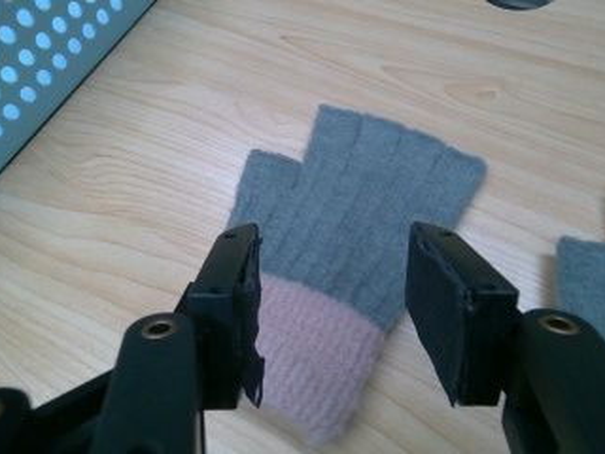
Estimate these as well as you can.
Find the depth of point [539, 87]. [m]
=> about 0.227 m
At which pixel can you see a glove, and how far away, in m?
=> [354, 235], 0.199 m
